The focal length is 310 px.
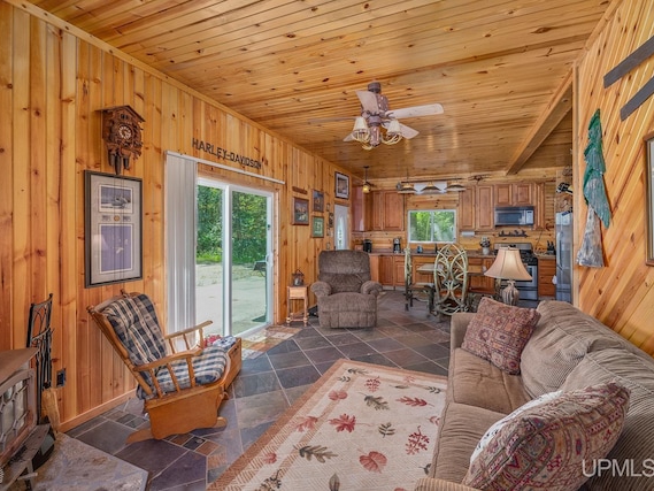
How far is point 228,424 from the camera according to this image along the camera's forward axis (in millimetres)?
2084

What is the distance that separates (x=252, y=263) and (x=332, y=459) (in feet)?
8.91

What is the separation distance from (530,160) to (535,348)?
16.6ft

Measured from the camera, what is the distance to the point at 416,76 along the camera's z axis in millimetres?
2644

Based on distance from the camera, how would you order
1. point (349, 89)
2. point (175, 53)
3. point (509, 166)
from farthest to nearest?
1. point (509, 166)
2. point (349, 89)
3. point (175, 53)

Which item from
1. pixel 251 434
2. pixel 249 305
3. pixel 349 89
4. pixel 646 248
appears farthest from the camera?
pixel 249 305

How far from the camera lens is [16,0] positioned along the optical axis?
1.84 metres

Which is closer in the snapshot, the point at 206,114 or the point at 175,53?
the point at 175,53

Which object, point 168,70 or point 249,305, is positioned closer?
point 168,70

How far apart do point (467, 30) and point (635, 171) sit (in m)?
1.35

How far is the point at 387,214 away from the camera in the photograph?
7432 mm

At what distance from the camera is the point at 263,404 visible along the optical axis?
2.32m

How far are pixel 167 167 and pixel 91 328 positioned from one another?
1358mm

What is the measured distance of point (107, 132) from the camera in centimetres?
224

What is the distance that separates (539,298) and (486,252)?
1273mm

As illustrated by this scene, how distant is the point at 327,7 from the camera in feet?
6.16

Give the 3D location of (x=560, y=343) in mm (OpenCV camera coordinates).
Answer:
(1199, 501, 1527)

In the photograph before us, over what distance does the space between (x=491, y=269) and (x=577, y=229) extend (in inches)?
27.3

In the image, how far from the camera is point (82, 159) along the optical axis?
2.16m

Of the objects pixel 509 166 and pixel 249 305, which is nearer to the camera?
pixel 249 305

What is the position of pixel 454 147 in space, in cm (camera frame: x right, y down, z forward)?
(203, -154, 480)

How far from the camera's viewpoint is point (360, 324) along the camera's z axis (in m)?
4.01

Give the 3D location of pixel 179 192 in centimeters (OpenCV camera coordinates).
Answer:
(-130, -47, 283)
